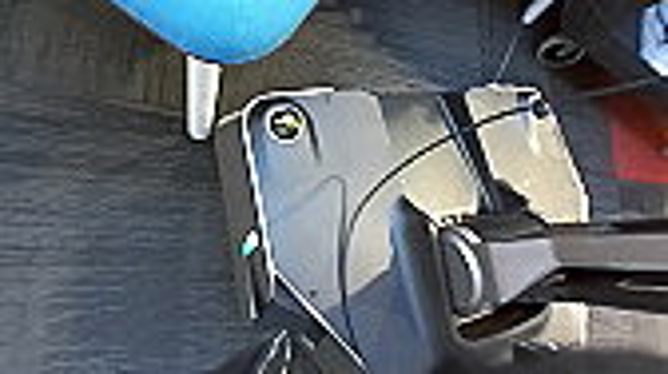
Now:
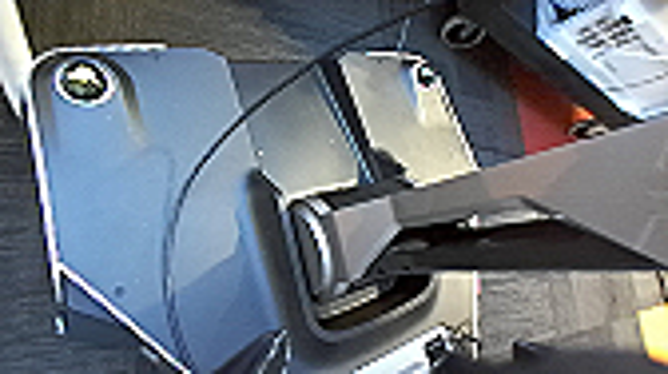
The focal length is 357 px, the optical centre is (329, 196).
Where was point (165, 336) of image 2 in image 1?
[343, 329]
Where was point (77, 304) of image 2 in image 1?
[282, 301]
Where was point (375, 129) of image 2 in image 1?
[497, 161]
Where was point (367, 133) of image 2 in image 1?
[490, 166]
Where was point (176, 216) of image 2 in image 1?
[348, 236]
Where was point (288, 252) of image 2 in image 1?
[436, 271]
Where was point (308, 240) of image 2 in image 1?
[457, 262]
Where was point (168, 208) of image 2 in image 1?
[343, 229]
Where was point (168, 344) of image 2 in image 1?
[346, 336]
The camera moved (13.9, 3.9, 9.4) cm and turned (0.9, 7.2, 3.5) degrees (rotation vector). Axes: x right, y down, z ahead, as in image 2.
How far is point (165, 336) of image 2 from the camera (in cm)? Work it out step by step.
Match in image 1: (343, 329)
Lens distortion: small
Corrected for the turn = (343, 329) rotated by (-0.9, -7.2, -3.5) degrees = (306, 336)
Shift in x = 306 - 165 = 141 px
Pixels from centre = 306 - 329 = -23 px
Depth = (focal length × move right - pixels from centre × move ahead) / shift = (357 × 13.9 - (-23) × 9.4) / 141 = (4962.3 - (-216.2)) / 141 = 5178.5 / 141 = 36.7 cm
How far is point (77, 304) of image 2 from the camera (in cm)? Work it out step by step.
Match in image 1: (282, 301)
Lens distortion: small
Corrected for the turn = (282, 301) rotated by (-0.9, -7.2, -3.5) degrees = (242, 314)
Shift in x = 242 - 77 = 165 px
Pixels from centre = 242 - 329 = -87 px
Depth = (focal length × move right - pixels from centre × move ahead) / shift = (357 × 13.9 - (-87) × 9.4) / 165 = (4962.3 - (-817.8)) / 165 = 5780.1 / 165 = 35.0 cm
